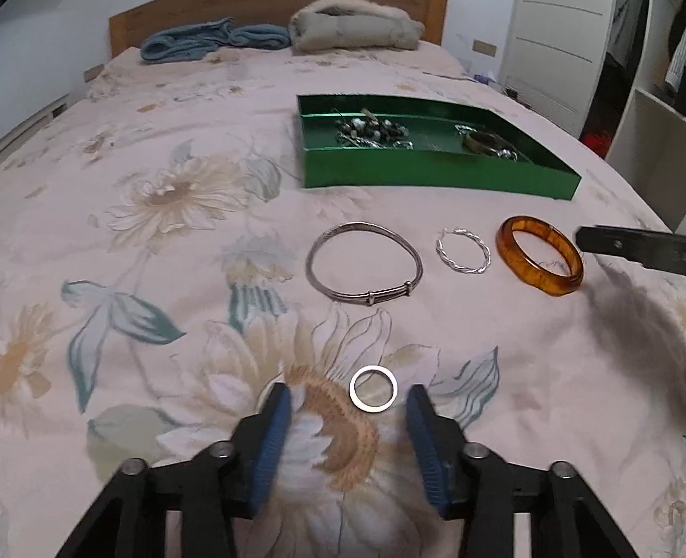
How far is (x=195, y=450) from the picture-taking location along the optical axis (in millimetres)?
99

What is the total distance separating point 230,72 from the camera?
0.749 metres

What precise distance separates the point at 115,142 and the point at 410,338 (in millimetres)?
521

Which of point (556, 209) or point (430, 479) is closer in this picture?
point (430, 479)

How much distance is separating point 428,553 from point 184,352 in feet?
0.451

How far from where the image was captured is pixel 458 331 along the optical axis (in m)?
0.151

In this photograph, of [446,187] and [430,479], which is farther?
[446,187]

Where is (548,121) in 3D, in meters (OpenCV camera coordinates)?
(0.558, -0.455, 0.633)

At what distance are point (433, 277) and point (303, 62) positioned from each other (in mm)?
983

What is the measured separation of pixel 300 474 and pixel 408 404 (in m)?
0.050

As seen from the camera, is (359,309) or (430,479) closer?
(430,479)

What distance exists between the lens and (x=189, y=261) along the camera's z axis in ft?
0.563

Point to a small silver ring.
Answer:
(373, 389)

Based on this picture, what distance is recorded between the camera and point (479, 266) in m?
0.187

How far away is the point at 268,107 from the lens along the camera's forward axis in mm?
405

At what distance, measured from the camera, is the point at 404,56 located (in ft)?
3.233

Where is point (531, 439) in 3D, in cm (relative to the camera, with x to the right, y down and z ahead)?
(8.8, 7.2, 10.9)

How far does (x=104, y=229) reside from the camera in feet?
0.638
